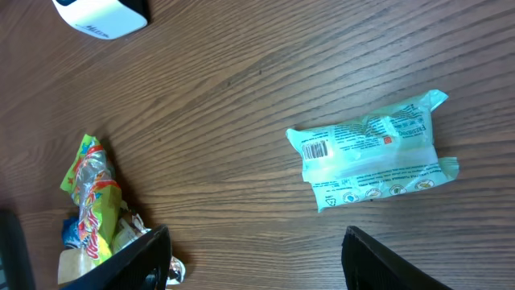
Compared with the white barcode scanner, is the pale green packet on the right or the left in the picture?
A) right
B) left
A
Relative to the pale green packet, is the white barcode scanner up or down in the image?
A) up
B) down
A
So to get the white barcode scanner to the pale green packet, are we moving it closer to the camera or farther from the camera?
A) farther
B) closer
B
